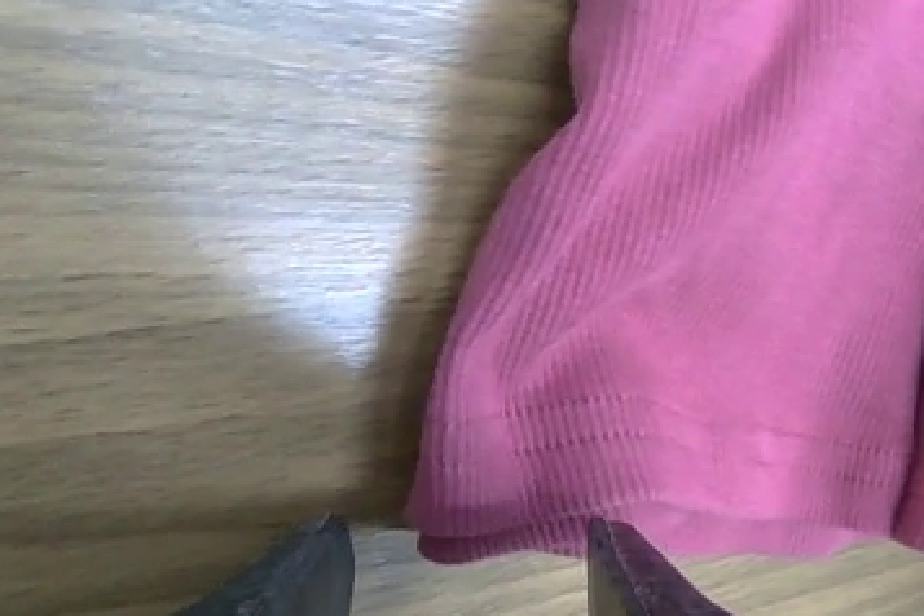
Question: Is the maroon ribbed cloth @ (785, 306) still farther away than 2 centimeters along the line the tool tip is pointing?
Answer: yes

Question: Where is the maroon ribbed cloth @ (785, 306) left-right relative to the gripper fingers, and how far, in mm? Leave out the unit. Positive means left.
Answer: -55

